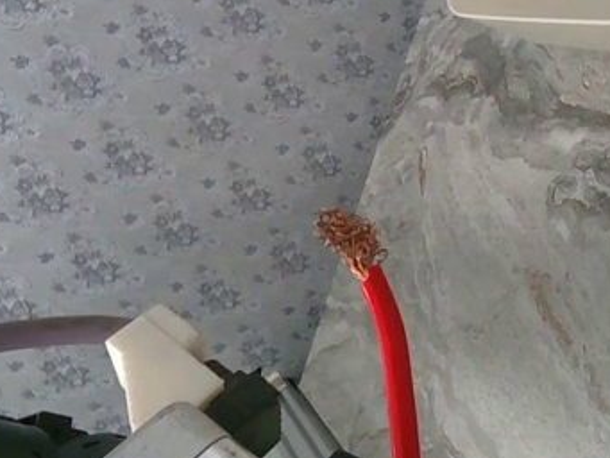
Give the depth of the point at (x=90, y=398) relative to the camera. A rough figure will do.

roughly 758 mm

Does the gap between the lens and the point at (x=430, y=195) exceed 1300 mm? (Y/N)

N

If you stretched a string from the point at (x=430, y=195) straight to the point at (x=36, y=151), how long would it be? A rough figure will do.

roughly 377 mm

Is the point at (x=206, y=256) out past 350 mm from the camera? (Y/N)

Y

